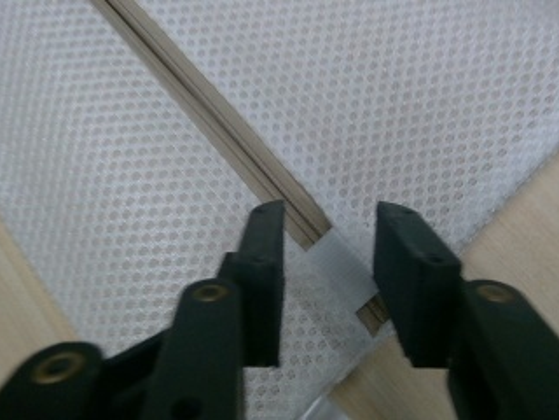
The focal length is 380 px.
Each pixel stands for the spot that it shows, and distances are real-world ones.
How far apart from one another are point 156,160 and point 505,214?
0.385 feet

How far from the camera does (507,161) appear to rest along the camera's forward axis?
0.117 metres

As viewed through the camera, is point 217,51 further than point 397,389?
Yes

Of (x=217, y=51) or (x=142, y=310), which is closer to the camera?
(x=142, y=310)

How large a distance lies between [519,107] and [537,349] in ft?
0.308

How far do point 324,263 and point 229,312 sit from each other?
0.196 feet

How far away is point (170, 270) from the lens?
12.2cm

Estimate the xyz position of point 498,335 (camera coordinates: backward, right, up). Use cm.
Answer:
(-5.6, 3.4, -1.9)

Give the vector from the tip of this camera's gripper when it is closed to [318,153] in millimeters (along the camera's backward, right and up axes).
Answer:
(-14, -1, 25)

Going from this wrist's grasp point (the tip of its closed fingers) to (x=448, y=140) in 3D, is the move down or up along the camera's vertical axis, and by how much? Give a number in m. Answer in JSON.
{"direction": "up", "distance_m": 0.029}

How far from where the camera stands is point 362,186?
0.122 meters

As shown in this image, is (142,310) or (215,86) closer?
(142,310)

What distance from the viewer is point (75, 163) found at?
137 mm

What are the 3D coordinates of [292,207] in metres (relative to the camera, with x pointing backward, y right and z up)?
(-0.125, 0.004, 0.001)

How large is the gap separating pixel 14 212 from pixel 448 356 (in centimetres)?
14.5

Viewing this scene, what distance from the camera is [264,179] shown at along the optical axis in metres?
0.128

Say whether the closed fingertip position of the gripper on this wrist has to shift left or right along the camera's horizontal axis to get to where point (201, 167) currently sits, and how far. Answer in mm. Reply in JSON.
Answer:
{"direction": "left", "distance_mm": 41}

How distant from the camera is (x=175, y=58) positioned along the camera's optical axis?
138 mm

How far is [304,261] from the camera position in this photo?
0.121 metres

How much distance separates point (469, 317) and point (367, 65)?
0.093 m

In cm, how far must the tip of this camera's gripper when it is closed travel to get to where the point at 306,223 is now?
1.3

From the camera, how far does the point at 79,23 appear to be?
0.145 meters

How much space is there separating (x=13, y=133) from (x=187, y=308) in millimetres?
120

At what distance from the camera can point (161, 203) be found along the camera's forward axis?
0.428ft

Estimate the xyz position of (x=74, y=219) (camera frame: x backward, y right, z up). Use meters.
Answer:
(-0.133, -0.070, -0.003)
